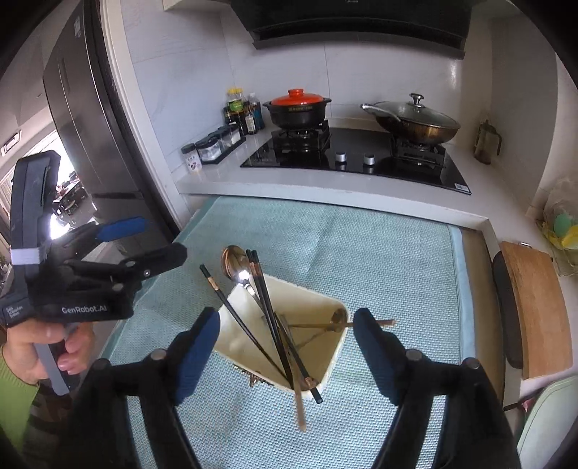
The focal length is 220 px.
Find the real distance, not the image one, between point (324, 284) and point (367, 83). (in centimetres)

approximately 89.3 centimetres

Point (205, 183) or point (380, 303): which one is farther away from the camera?

point (205, 183)

Where along the depth axis is point (324, 284), counting from the camera, in centimetres?

approximately 43.3 centimetres

Range to point (139, 182), in centimetres?

approximately 72.1 centimetres

How far does point (296, 129) lie from the point of view of this shot, in centimetres?

approximately 71.5 centimetres

What distance separates point (367, 83) from the camera, in centimetres?

approximately 72.2 centimetres

